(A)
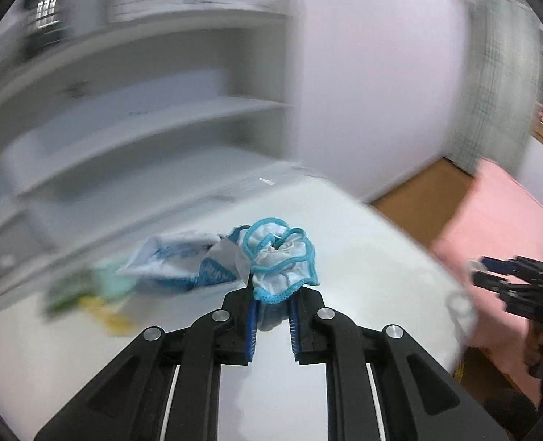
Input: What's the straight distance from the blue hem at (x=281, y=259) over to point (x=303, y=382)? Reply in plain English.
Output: A string stretched from the blue hem at (x=281, y=259) to point (x=303, y=382) would measure 150 millimetres.
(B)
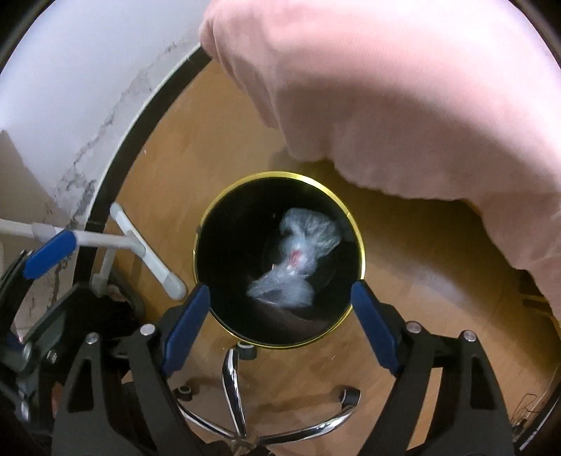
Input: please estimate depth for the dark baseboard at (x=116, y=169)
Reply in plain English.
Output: The camera is separated from the dark baseboard at (x=116, y=169) by 629 millimetres.
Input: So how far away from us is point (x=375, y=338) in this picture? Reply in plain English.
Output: From where the picture was taken, point (x=375, y=338) is about 81 millimetres away.
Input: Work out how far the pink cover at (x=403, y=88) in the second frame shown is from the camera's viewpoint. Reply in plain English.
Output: The distance from the camera to the pink cover at (x=403, y=88) in the second frame shown is 114 millimetres.
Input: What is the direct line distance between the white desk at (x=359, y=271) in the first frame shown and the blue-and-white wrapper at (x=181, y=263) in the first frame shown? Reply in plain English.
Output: The Euclidean distance from the white desk at (x=359, y=271) in the first frame shown to the blue-and-white wrapper at (x=181, y=263) in the first frame shown measures 205 millimetres.
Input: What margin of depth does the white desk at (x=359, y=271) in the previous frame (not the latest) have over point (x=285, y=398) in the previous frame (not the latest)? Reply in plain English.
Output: Along the optical axis, the white desk at (x=359, y=271) in the previous frame (not the latest) is offset behind point (x=285, y=398) in the previous frame (not the latest) by 105 millimetres.
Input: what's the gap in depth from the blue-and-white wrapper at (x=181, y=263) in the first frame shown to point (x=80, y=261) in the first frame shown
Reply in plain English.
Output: The front-to-back separation from the blue-and-white wrapper at (x=181, y=263) in the first frame shown back to point (x=80, y=261) in the first frame shown is 42 millimetres.
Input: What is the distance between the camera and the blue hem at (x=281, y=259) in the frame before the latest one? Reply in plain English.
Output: The depth of the blue hem at (x=281, y=259) in the frame before the latest one is 98 millimetres.
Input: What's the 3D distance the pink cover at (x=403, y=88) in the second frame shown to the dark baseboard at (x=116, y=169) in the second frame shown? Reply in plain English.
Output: Measured point to point, the pink cover at (x=403, y=88) in the second frame shown and the dark baseboard at (x=116, y=169) in the second frame shown are 907 millimetres apart.
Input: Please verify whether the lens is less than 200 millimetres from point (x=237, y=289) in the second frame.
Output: No.
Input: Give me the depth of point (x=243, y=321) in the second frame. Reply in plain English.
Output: Point (x=243, y=321) in the second frame has a depth from the camera of 311 millimetres.
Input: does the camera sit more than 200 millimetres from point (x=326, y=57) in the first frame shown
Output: Yes.
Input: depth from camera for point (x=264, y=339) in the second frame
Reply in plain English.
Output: Seen from the camera, point (x=264, y=339) in the second frame lies at a depth of 264 millimetres.
